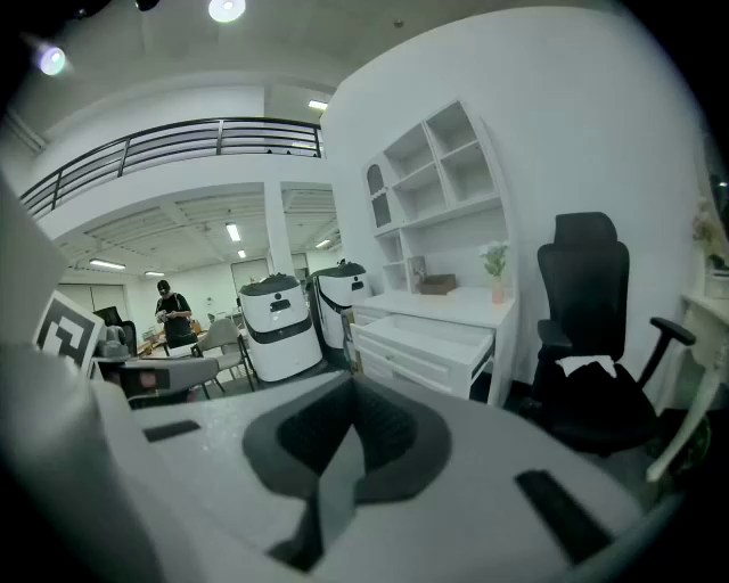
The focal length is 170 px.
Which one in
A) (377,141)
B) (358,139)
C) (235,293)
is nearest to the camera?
(377,141)

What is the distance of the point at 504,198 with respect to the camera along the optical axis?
620 millimetres

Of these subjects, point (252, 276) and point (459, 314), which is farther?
point (252, 276)

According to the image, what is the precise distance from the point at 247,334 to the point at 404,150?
195.8 centimetres

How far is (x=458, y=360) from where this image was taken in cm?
42.7

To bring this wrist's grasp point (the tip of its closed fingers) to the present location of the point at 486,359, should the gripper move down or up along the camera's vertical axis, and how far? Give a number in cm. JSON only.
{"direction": "down", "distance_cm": 18.4}

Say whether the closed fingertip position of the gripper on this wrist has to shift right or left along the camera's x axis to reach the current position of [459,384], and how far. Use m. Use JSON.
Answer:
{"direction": "right", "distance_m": 0.312}

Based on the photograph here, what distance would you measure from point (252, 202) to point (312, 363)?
111.25 inches

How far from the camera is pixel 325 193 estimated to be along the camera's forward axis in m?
2.877

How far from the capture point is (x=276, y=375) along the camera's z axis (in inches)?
49.18

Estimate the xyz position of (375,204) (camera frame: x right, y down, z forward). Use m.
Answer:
(0.148, -0.727, 1.335)

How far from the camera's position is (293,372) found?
4.313 ft

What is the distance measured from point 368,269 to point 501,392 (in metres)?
1.683

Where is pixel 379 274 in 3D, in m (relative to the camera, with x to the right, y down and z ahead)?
(0.246, -0.184, 1.872)

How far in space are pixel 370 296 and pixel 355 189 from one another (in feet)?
4.184

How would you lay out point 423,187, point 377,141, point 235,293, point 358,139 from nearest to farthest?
point 423,187
point 377,141
point 358,139
point 235,293

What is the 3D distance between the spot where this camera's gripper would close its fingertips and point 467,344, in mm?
728

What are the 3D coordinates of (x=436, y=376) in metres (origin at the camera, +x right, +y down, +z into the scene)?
(0.249, 0.266, 0.480)

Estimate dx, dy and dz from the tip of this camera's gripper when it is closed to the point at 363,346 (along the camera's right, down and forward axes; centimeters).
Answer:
(3.8, 21.5, 70.7)

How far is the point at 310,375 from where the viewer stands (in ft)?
4.581

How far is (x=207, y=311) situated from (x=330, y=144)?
4851 mm

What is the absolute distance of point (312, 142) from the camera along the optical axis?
224.0 centimetres

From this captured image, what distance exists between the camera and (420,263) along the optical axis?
50.16 inches

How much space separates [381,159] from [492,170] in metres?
0.853

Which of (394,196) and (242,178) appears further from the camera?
(242,178)

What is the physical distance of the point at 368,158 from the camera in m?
1.561

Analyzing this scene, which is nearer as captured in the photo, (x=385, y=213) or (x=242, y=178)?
(x=385, y=213)
